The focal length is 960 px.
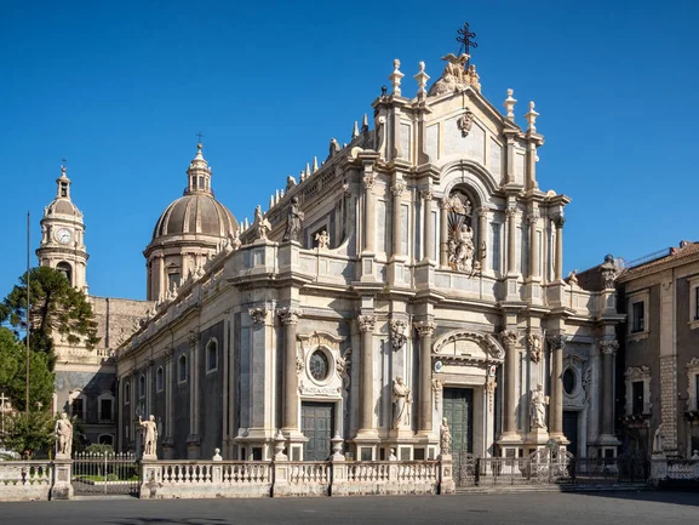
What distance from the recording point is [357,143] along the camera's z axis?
4016 centimetres

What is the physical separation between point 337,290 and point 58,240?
48.2 meters

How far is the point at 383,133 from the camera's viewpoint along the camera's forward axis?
126 feet

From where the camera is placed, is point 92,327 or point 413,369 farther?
point 92,327

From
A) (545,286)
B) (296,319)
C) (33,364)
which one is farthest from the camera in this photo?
(33,364)

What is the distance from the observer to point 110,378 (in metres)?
68.8

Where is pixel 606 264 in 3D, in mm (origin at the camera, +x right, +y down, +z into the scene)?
(11605, 109, 43178)

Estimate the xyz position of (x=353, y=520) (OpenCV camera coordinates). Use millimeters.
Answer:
(77, 5458, 20203)

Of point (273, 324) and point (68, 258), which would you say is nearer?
point (273, 324)

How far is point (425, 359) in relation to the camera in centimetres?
3729

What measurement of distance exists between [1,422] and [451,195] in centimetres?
3149

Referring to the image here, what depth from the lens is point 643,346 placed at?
1655 inches

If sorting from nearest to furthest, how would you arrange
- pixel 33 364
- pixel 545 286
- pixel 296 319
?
pixel 296 319 → pixel 545 286 → pixel 33 364

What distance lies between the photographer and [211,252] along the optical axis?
254 feet

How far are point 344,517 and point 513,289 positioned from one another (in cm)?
2089

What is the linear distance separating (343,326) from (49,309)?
31.9m

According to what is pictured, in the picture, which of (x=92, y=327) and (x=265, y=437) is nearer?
(x=265, y=437)

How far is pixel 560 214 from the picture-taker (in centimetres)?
4196

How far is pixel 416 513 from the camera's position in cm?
2267

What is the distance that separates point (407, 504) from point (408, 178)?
16.2 m

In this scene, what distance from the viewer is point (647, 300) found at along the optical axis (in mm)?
41962

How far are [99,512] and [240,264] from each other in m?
15.0

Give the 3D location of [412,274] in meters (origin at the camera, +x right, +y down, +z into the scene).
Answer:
(2.51, 0.48, 38.00)
